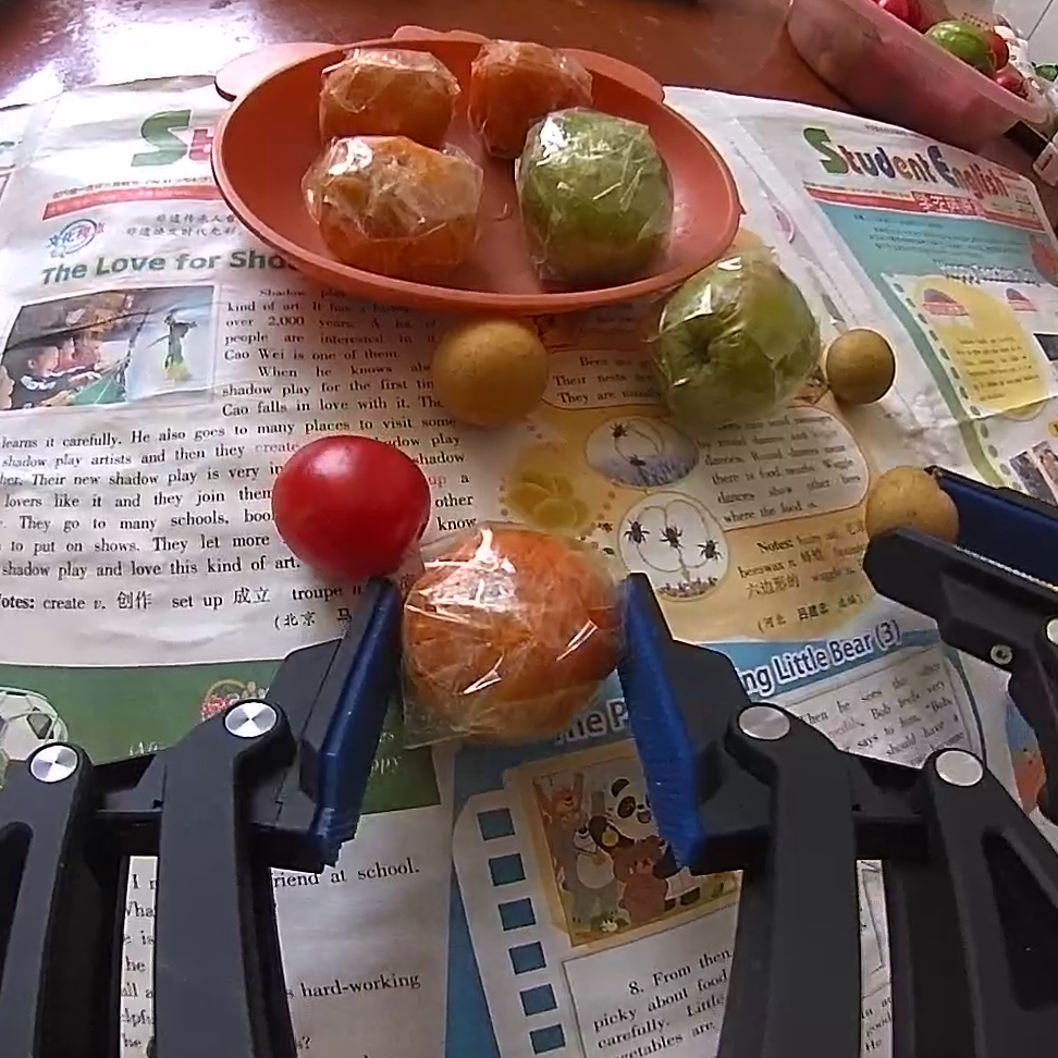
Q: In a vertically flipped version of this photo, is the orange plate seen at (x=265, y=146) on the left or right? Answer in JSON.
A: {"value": "left"}
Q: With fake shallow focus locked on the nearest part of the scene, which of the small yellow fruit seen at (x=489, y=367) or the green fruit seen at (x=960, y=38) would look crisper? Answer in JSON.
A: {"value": "the small yellow fruit"}
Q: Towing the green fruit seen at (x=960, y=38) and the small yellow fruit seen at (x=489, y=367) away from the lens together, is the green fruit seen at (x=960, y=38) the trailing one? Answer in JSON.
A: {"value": "no"}
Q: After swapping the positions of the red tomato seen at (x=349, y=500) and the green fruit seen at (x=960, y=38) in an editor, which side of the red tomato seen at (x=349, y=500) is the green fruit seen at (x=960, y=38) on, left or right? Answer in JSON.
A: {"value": "left"}
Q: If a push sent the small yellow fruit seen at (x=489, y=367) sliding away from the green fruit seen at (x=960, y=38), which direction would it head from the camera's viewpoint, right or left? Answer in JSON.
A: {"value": "left"}
